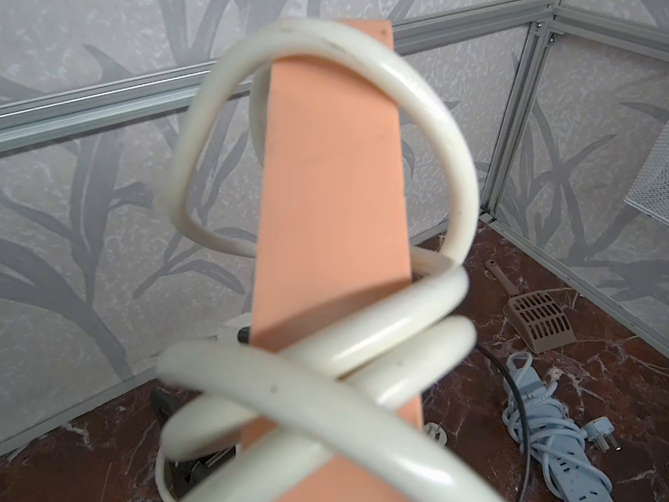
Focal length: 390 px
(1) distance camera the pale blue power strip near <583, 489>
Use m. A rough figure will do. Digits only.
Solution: 0.46
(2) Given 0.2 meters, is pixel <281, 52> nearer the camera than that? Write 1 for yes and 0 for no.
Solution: 1
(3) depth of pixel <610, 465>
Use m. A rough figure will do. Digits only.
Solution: 0.51
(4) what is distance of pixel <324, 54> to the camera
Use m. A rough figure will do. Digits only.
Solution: 0.09
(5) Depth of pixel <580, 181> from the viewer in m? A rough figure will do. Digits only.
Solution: 0.75
